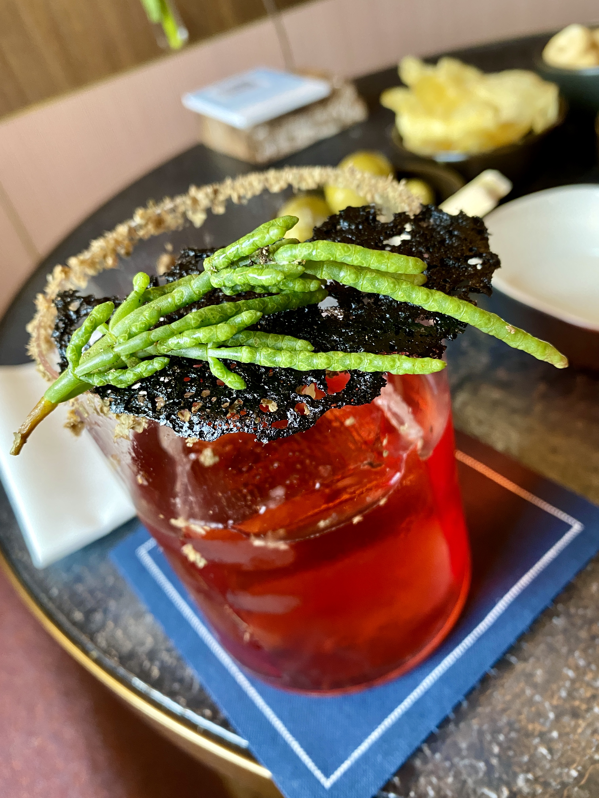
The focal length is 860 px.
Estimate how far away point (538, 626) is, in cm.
22.7
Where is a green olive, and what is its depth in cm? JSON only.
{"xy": [363, 165], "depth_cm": 35.9}
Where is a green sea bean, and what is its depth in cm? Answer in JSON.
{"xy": [441, 306], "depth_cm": 16.5}
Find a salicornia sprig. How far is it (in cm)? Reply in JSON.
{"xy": [231, 320], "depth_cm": 16.5}
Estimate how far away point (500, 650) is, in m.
0.224
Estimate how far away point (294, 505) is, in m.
0.197
